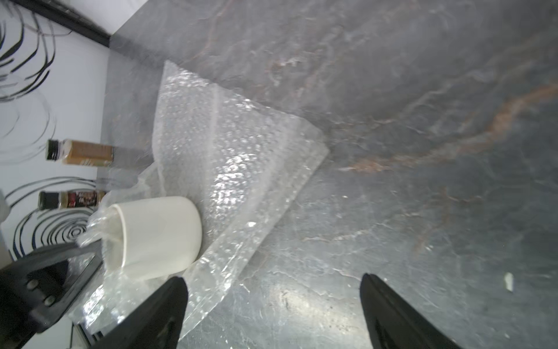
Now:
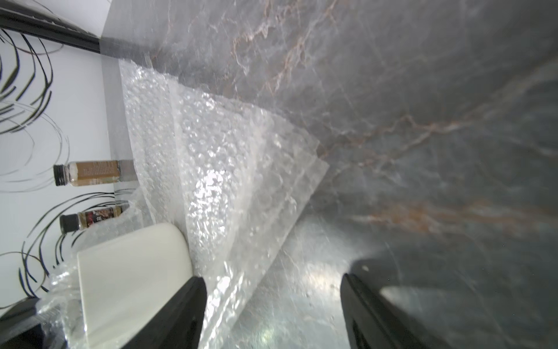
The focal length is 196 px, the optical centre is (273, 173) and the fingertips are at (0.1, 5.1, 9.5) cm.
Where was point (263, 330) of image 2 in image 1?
[269, 261]
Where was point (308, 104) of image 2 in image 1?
[318, 107]
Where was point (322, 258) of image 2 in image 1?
[319, 197]
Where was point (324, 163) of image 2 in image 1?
[326, 148]
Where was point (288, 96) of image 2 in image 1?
[305, 101]
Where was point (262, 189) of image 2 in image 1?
[282, 163]
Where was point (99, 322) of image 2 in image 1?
[134, 258]
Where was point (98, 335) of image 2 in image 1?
[131, 268]
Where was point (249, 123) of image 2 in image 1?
[278, 123]
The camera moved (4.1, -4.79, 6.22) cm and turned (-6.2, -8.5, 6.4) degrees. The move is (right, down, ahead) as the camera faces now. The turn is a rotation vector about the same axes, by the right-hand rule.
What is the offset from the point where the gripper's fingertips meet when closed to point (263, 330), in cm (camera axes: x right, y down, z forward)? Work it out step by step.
Match in image 1: (269, 261)
Lens distortion: small
With the camera's turn undone = (269, 261) rotated by (6.2, 8.5, -6.4) degrees = (306, 236)
Shift in y = 236 − 330 = -94 px
Pixels from centre = 236 − 173 = 63 px
Depth = (focal length × move down − pixels from centre × move ahead) ÷ shift = (196 × (-4.79) − 63 × 6.22) ÷ (-94) = (-938.84 − 391.86) ÷ (-94) = -1330.7 ÷ (-94) = 14.2 cm
Right of the camera ≈ -0.7 cm
Down from the camera ≈ 10.6 cm
From the fingertips = (right, down, depth) − fingertips = (-0.7, 10.6, 14.2) − (0.1, 5.1, 9.5) = (-0.8, 5.5, 4.7) cm
Between the fingers? no
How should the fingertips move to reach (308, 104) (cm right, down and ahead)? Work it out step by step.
Match in image 1: (318, 107)
Lens distortion: small
With the camera's turn undone = (318, 107) rotated by (6.2, 8.5, -6.4) degrees = (343, 72)
Shift in x = 343 − 308 = 35 px
Pixels from centre = 343 − 273 = 70 px
Depth = (focal length × move right − pixels from centre × move ahead) ÷ shift = (196 × 4.1 − 70 × 6.22) ÷ 35 = (803.6 − 435.4) ÷ 35 = 368.2 ÷ 35 = 10.5 cm
Right of the camera ≈ 1.9 cm
Down from the camera ≈ -3.5 cm
From the fingertips = (right, down, depth) − fingertips = (1.9, -3.5, 10.5) − (0.1, 5.1, 9.5) = (1.8, -8.6, 1.0) cm
Between the fingers? no
